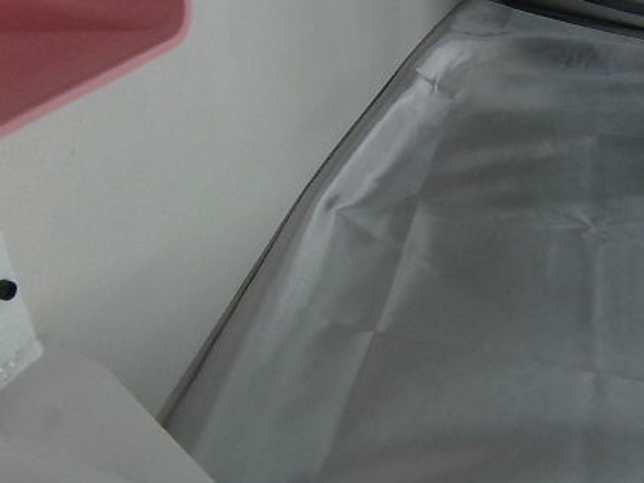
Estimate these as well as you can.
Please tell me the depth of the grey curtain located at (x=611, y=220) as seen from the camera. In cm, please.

73.3 cm

